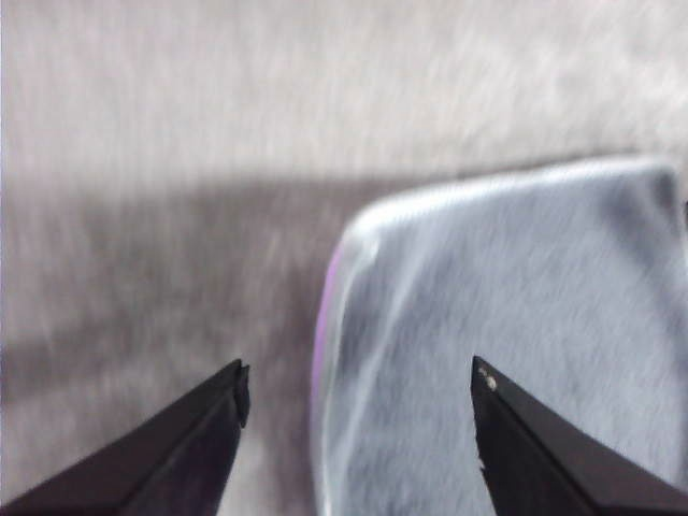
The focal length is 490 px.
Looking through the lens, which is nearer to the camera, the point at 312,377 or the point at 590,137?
the point at 312,377

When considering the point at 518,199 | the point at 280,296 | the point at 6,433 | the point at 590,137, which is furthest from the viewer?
the point at 590,137

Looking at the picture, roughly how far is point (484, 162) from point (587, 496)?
0.139 m

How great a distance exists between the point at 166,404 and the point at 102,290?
0.108 feet

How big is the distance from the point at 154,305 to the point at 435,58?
0.426 feet

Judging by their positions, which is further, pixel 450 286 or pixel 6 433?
pixel 450 286

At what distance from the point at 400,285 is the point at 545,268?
2.91 inches

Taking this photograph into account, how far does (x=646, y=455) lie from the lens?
229mm

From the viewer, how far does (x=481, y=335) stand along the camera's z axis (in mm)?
182

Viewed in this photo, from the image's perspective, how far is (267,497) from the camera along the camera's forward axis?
0.451 ft

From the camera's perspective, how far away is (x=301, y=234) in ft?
0.487

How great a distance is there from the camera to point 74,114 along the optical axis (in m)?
0.120

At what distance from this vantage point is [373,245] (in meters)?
0.161

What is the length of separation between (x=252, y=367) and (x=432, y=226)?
79 millimetres

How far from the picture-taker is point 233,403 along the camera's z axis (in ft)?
0.356

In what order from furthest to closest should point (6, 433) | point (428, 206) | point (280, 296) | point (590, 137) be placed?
1. point (590, 137)
2. point (428, 206)
3. point (280, 296)
4. point (6, 433)

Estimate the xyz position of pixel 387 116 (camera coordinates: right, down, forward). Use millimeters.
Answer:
(10, -48, 168)

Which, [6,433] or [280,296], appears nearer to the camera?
[6,433]

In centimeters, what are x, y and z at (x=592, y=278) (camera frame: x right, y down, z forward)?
(10.5, 1.0, 21.9)

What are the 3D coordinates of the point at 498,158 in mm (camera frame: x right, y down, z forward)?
(56, -39, 194)

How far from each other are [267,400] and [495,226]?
0.108m

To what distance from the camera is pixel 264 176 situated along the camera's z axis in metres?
0.144

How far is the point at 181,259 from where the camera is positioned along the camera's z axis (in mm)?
130
